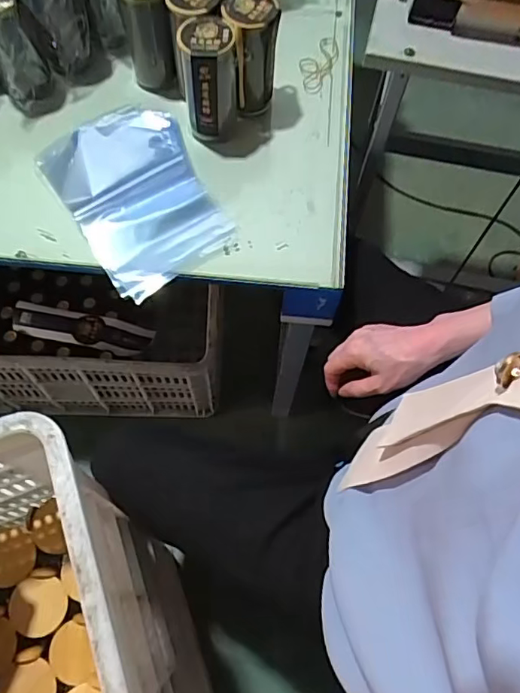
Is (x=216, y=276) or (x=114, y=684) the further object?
(x=216, y=276)

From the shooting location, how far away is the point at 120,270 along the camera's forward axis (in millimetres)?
659

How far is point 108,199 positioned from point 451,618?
0.58 meters

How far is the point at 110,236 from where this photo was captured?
0.67m

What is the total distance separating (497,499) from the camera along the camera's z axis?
0.27 m

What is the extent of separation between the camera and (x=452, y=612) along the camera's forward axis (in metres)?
0.27

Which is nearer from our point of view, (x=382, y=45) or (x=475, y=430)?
(x=475, y=430)

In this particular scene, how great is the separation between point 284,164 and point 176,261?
20.5 cm

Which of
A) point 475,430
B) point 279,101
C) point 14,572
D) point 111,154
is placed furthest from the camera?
point 279,101

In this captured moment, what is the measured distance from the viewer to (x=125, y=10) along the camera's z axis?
2.324 ft

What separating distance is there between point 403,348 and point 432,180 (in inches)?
40.14

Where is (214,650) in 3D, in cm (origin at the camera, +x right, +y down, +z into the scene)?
(-8.6, 57.0, 98.4)

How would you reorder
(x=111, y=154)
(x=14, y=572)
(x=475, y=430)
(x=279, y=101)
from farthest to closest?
1. (x=279, y=101)
2. (x=111, y=154)
3. (x=14, y=572)
4. (x=475, y=430)

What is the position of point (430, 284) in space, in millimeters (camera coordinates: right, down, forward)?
(378, -138, 1215)

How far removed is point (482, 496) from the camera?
0.28 metres

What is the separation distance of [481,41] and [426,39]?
0.06m

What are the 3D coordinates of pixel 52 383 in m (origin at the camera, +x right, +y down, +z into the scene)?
(-0.397, 0.071, 1.020)

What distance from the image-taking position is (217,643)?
39.11 inches

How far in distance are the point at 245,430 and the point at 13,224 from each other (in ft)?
2.30

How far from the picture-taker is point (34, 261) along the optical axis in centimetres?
66.0

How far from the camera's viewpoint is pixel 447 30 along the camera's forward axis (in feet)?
2.03

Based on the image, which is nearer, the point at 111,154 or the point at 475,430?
the point at 475,430

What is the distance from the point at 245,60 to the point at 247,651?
3.226 feet
